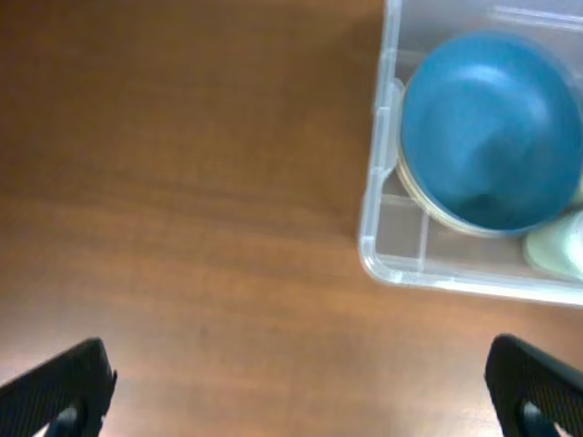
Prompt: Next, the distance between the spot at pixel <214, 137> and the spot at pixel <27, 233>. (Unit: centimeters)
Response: 23.7

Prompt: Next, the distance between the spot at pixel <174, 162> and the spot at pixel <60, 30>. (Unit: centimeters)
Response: 21.2

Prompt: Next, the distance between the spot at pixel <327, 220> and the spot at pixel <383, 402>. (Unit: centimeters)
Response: 21.2

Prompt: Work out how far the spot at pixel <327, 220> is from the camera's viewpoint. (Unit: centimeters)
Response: 45.1

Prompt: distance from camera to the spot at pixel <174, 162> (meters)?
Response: 0.458

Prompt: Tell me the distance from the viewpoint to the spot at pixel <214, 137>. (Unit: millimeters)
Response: 461

